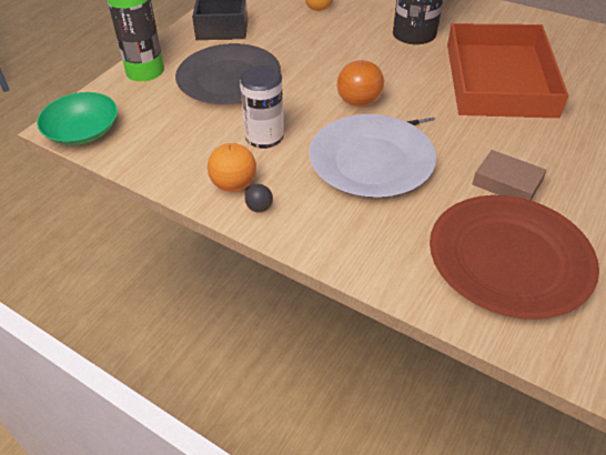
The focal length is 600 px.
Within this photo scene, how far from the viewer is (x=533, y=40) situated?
1.19 meters

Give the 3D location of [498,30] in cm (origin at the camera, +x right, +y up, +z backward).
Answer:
(37.0, 37.4, -117.5)

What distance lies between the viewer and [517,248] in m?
0.85

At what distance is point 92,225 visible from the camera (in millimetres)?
2001

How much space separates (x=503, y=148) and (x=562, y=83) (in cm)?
16.0

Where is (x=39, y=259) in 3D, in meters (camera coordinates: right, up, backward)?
(-0.860, -0.103, -1.902)

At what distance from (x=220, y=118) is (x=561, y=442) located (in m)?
1.16

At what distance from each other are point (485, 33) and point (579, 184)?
39.5 centimetres

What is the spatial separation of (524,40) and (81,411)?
102.4 centimetres

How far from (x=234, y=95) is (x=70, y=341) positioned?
1.00 metres

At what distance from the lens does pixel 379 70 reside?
1037mm

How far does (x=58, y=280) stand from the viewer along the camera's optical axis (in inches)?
72.64

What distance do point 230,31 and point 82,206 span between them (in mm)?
1099

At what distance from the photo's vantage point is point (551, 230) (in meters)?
0.87

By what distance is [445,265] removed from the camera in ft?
2.69

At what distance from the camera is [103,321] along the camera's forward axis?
1744mm

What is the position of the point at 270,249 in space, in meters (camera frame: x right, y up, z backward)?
(-0.047, -0.031, -0.855)

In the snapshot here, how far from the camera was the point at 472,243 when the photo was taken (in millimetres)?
857
